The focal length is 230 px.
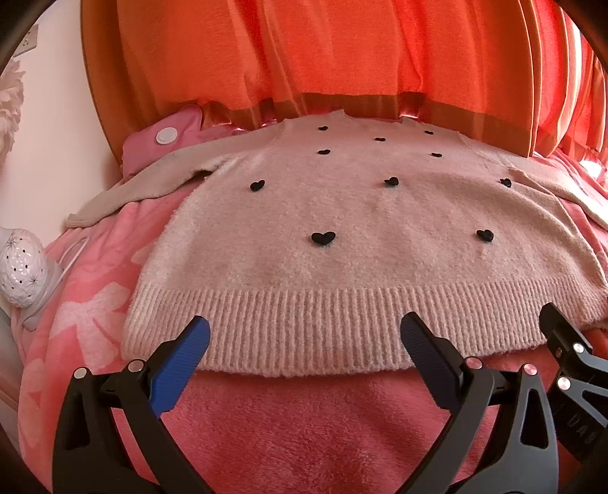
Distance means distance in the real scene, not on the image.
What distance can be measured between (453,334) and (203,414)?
168mm

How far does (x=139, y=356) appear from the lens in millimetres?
131

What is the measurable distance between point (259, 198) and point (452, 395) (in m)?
0.244

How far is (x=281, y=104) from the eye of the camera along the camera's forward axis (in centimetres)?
45.3

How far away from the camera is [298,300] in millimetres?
157

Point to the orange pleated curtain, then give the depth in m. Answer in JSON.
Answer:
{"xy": [342, 49], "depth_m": 0.343}

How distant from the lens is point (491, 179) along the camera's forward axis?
23.7cm

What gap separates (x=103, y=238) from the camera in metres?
0.253

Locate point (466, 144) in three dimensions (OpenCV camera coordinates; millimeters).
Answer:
(314, -198, 332)

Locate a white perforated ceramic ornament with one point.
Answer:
[21,274]

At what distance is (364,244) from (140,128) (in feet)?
2.057

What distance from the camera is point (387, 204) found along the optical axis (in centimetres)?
22.2

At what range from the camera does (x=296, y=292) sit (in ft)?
0.530

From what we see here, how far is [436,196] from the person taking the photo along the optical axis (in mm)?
223

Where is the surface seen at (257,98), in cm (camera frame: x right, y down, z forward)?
(-10.1, -34.3, 45.0)

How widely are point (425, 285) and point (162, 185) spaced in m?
0.386

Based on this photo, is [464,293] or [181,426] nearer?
[181,426]

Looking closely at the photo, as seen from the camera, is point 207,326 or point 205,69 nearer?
point 207,326

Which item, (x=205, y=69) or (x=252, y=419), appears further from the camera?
(x=205, y=69)
